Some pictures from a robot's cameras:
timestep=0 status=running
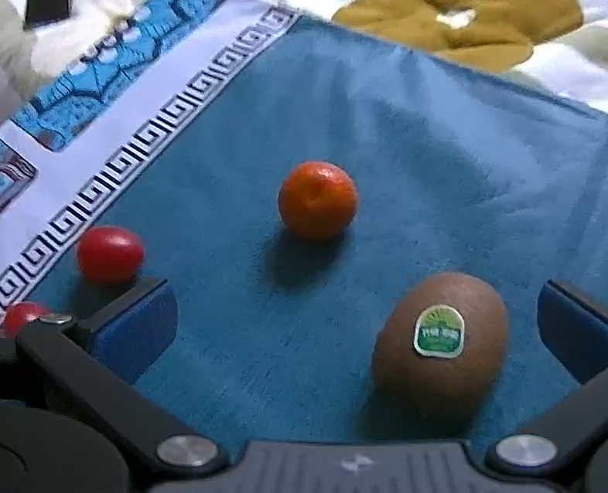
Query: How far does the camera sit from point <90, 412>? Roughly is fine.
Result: ~3 inches
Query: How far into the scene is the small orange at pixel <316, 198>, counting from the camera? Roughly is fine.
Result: ~10 inches
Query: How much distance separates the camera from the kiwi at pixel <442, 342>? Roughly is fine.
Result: ~8 inches
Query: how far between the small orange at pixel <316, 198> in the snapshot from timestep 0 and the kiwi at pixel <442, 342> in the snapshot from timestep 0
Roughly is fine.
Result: ~4 inches
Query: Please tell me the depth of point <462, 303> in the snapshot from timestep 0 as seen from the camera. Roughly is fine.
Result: ~8 inches
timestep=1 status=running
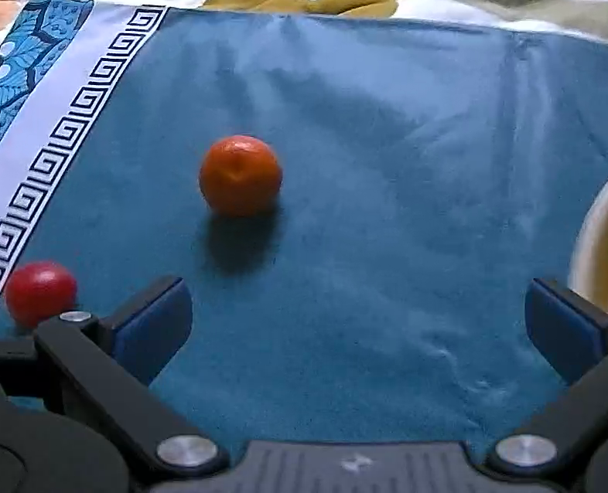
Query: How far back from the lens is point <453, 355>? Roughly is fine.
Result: ~9 inches
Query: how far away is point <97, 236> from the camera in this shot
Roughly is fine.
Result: ~11 inches
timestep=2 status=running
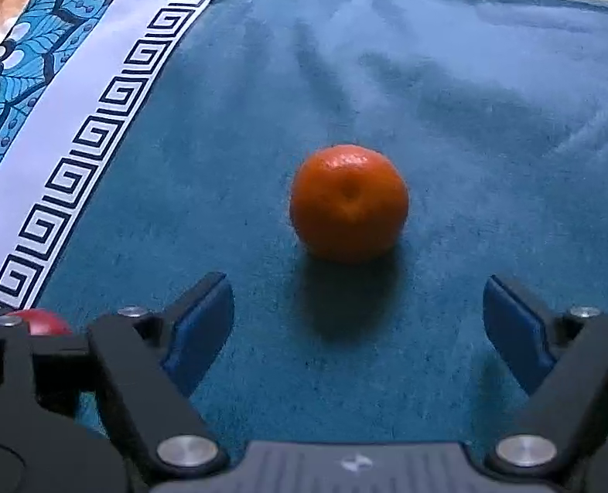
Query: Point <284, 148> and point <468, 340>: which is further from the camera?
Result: Point <284, 148>
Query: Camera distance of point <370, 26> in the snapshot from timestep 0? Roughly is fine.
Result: ~26 inches
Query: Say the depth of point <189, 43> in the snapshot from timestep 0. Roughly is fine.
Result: ~15 inches
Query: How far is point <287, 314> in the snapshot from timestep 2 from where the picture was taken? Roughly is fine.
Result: ~7 inches
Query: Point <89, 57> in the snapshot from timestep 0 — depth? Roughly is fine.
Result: ~15 inches
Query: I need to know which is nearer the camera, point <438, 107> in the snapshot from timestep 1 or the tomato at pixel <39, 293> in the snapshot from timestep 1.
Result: The tomato at pixel <39, 293> in the snapshot from timestep 1
